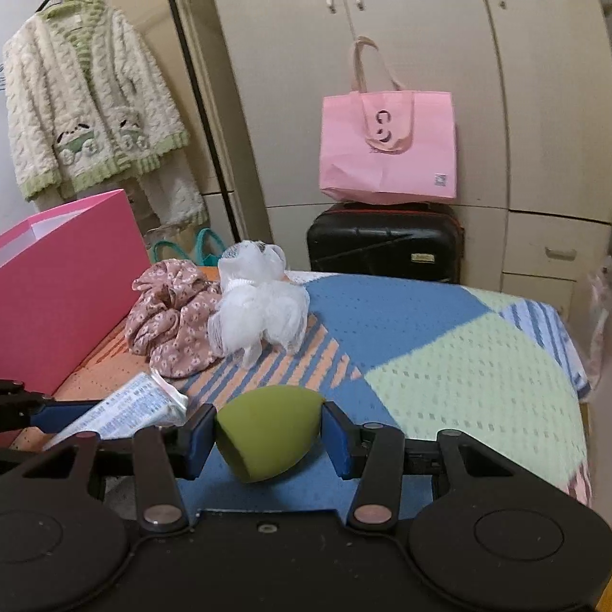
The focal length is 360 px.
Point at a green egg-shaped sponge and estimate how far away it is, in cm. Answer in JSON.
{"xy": [268, 433], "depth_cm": 13.5}
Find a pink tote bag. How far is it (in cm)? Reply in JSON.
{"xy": [387, 144], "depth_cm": 66.7}
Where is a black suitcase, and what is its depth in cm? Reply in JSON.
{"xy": [385, 241], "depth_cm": 70.9}
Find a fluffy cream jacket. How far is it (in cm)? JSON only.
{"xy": [91, 105], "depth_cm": 77.3}
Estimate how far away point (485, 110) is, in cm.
59.6
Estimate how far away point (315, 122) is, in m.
0.804
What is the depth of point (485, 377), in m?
0.179
